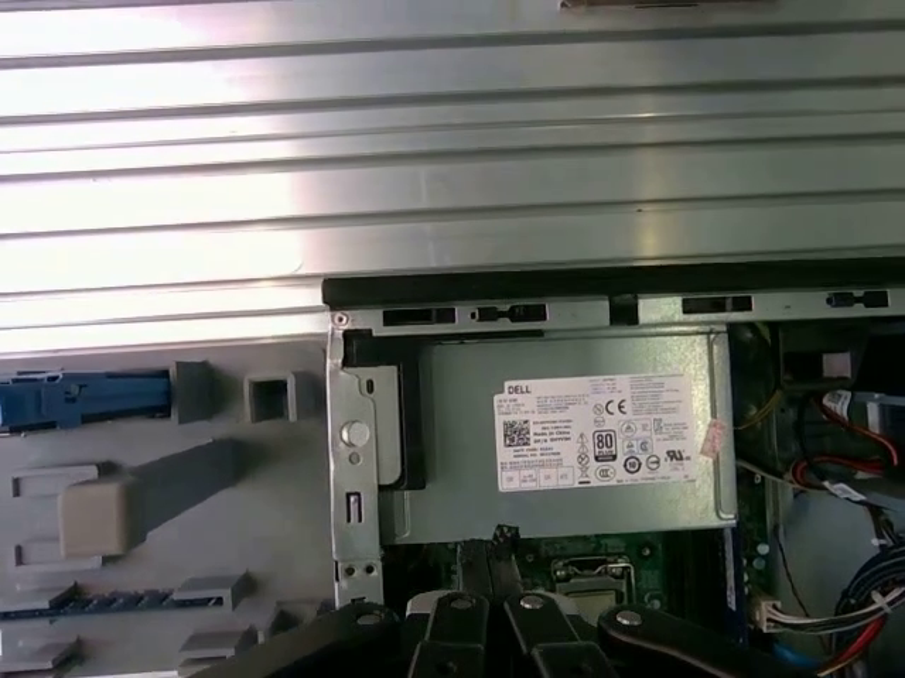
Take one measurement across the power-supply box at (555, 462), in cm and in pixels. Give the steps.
Real size ≈ 7.6 cm
Opposite edges: (550, 338), (559, 535)
Size in pixels = sqrt((559 - 550)^2 + (535 - 338)^2) = 197 px
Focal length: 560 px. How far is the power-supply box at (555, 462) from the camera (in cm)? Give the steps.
Distance = focal length * real size / size in pixels = 560 * 7.6 / 197 = 21.6 cm
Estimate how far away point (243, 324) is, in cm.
37.2
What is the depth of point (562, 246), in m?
0.377
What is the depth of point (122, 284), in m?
0.371
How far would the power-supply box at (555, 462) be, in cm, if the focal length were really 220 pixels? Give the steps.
Distance = focal length * real size / size in pixels = 220 * 7.6 / 197 = 8.5 cm
